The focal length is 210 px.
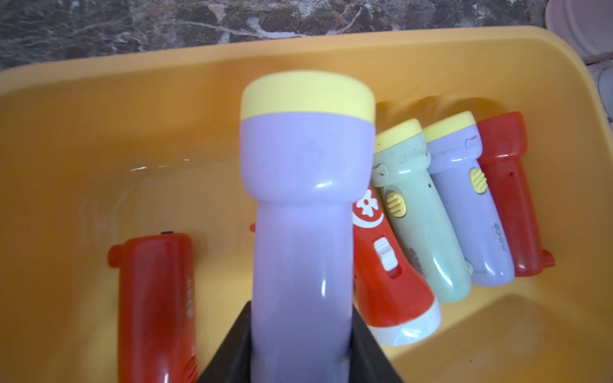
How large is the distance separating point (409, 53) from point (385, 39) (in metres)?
0.021

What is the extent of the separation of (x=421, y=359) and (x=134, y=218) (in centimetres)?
23.2

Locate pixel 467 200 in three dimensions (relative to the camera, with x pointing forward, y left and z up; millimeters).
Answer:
(149, -116, -7)

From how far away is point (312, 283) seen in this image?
0.225 ft

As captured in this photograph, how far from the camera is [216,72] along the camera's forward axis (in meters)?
0.097

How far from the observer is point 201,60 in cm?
9.0

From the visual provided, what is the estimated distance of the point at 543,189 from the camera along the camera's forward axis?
164 mm

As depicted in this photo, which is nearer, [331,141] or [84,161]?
[331,141]

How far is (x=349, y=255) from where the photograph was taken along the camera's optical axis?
0.252 ft

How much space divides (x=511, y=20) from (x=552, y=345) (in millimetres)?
300

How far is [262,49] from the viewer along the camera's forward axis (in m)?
0.096

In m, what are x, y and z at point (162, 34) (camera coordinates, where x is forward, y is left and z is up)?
(0.158, 0.102, 0.107)

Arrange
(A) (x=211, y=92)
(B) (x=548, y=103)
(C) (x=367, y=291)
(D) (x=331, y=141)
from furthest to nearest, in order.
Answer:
(B) (x=548, y=103) → (C) (x=367, y=291) → (A) (x=211, y=92) → (D) (x=331, y=141)

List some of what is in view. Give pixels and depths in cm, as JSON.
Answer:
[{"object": "lilac flashlight", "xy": [305, 206], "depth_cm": 6.9}, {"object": "yellow tray", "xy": [83, 109], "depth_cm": 9.3}]

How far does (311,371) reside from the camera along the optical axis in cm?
6.7

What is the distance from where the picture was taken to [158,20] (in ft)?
0.518

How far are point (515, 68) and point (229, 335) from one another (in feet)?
0.749

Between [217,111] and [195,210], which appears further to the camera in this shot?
[195,210]
